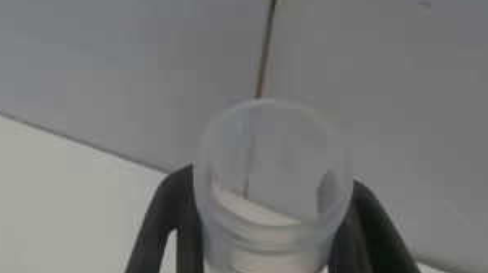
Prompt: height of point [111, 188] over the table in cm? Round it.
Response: 0

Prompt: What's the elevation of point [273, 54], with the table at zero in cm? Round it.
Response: 14

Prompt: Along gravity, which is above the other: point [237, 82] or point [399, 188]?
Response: point [237, 82]

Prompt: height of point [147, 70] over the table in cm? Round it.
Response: 10

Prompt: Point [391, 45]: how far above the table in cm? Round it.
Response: 17

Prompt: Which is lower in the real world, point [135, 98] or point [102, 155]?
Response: point [102, 155]

